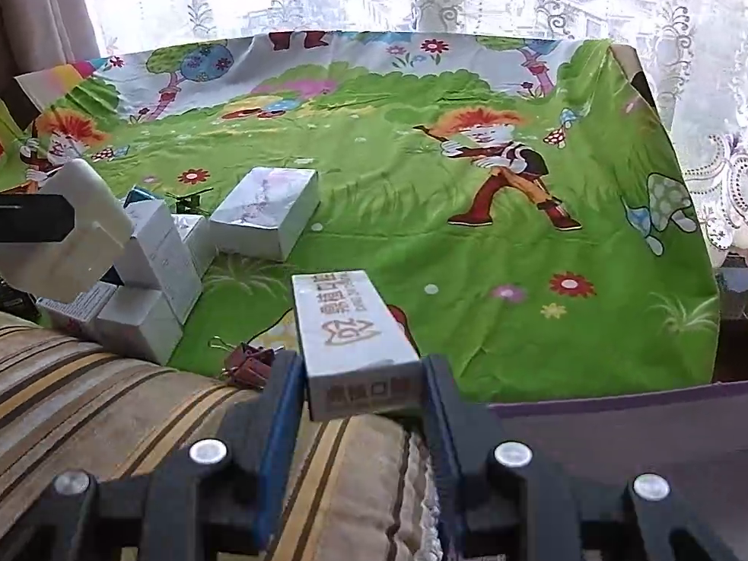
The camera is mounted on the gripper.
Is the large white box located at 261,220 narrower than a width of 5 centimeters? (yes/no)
No

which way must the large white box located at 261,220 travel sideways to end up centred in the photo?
Right

